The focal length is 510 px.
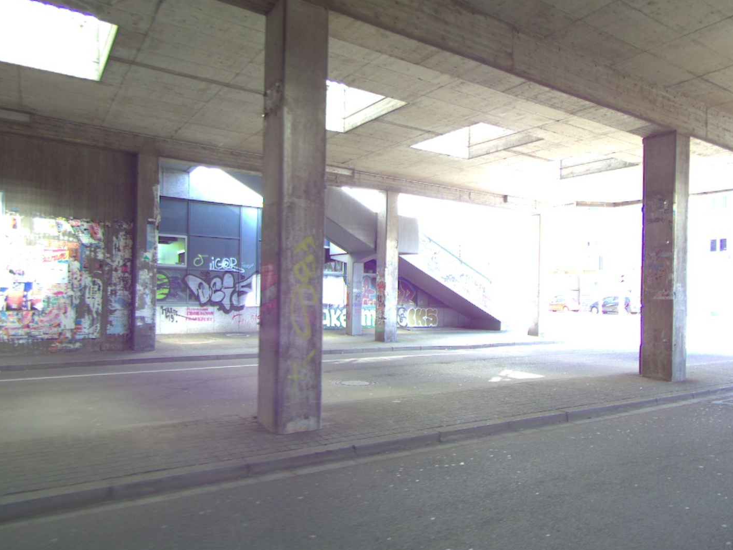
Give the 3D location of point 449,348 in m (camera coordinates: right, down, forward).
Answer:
(2.26, 1.95, 14.14)

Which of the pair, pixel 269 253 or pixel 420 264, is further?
pixel 420 264

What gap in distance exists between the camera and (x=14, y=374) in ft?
27.5

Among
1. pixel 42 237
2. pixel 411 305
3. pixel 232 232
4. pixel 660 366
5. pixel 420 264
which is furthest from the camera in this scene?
pixel 411 305

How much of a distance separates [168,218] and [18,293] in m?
5.64

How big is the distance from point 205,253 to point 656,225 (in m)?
12.4

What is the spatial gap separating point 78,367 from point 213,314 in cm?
695

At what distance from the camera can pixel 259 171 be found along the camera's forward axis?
509 centimetres

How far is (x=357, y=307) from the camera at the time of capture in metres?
19.4

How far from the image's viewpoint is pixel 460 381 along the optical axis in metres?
8.25

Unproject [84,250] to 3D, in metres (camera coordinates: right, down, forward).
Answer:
(-6.35, -0.52, 11.23)

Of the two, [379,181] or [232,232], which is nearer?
[379,181]

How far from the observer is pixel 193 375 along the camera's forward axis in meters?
8.60

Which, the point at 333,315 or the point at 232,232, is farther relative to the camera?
the point at 333,315

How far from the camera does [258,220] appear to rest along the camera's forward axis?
5.09 metres

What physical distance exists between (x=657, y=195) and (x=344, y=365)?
629 centimetres

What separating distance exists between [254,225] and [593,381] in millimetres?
5889

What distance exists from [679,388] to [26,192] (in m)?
12.7

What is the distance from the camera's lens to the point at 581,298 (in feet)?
177

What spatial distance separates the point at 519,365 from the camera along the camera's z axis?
1062 centimetres

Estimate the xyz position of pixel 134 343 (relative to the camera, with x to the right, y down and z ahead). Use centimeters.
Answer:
(-538, 153, 1161)

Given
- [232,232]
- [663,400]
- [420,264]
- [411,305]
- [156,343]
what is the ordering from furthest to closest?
[411,305] > [420,264] > [232,232] > [156,343] > [663,400]

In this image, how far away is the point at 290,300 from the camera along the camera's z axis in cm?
490
